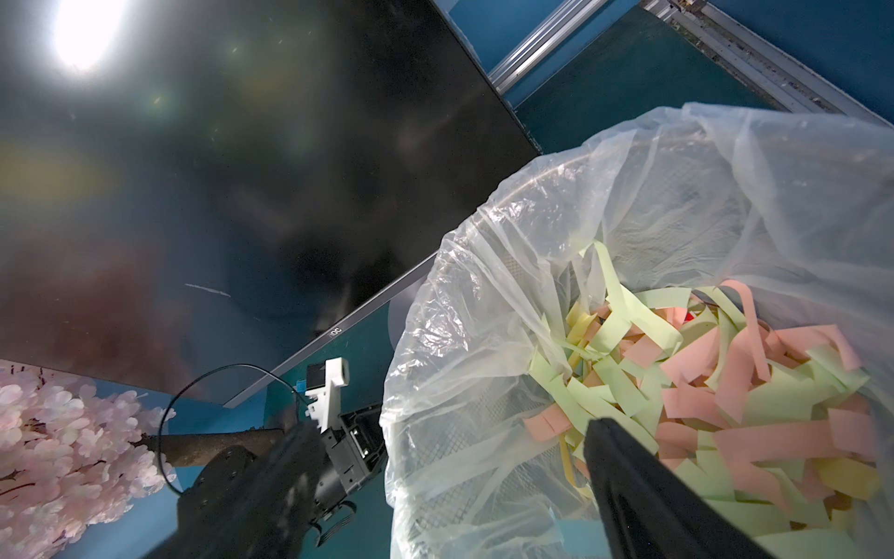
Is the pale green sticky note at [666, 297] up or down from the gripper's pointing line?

down

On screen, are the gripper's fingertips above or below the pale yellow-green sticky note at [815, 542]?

above

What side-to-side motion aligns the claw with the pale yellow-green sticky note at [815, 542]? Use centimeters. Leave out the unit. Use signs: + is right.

+18.3

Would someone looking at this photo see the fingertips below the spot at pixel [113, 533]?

no

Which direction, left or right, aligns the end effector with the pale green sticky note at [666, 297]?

right

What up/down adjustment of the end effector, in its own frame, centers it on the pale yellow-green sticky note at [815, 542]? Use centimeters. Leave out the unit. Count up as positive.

-9.8

